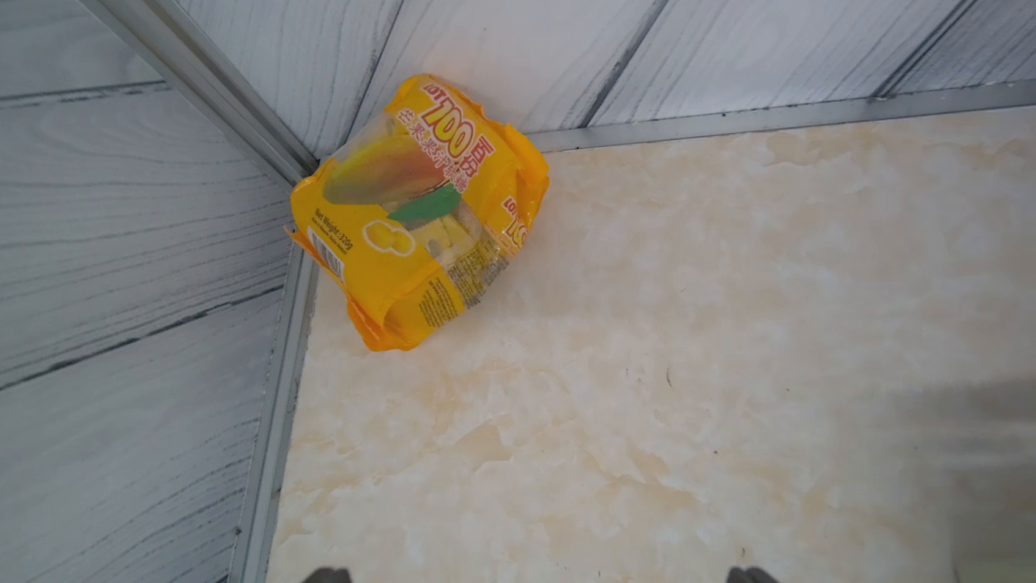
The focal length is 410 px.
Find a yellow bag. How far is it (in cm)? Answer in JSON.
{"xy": [415, 211], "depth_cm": 28.6}
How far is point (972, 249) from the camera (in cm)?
26.9
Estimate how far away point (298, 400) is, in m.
0.32
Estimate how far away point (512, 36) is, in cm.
28.9
